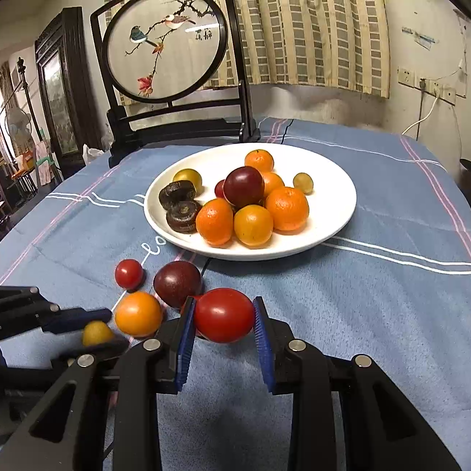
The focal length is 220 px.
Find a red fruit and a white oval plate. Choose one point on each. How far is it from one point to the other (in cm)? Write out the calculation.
Red fruit: pixel (245, 183), depth: about 19.9 cm
White oval plate: pixel (333, 198), depth: about 24.0 cm
Gap across the image: about 11.1 cm
Depth gap = 24.0 - 19.9 = 4.1 cm
Straight-line distance = sqrt(gap across the image^2 + depth gap^2) = sqrt(11.1^2 + 4.1^2) = 11.8 cm
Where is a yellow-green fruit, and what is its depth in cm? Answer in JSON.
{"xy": [96, 332], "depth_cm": 13.6}
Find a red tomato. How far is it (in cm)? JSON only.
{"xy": [223, 313], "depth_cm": 10.5}
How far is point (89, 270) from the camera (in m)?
0.23
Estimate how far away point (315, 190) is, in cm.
26.9
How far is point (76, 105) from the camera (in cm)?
104.4
